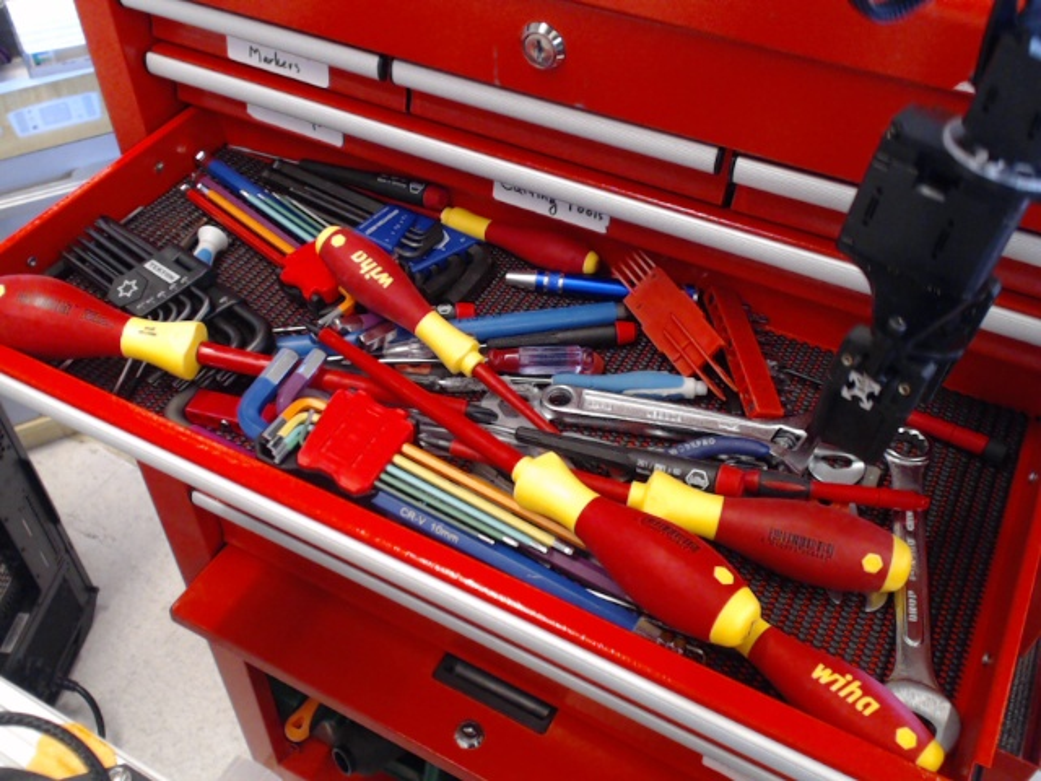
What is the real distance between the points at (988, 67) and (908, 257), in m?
0.06
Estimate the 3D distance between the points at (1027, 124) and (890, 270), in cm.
6.0
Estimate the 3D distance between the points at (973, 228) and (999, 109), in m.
0.04
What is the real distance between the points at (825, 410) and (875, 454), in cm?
2.2
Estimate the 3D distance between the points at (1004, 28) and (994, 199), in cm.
4.9
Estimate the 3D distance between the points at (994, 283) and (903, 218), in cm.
6.3
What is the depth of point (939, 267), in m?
0.32
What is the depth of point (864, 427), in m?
0.34
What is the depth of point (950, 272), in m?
0.31
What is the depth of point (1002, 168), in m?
0.29
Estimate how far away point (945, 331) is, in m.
0.37
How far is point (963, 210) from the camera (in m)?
0.30
